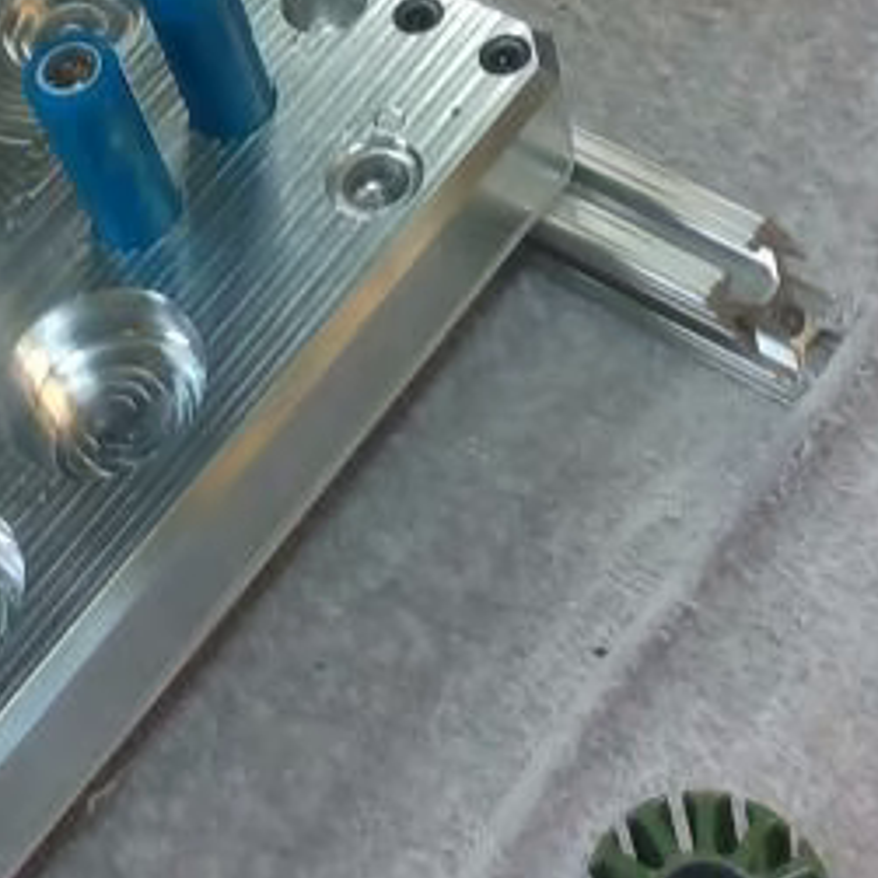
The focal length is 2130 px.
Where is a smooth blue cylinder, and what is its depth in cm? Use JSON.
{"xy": [78, 85], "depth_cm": 38.2}
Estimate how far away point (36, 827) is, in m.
0.39
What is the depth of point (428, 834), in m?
0.40
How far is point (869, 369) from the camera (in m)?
0.43
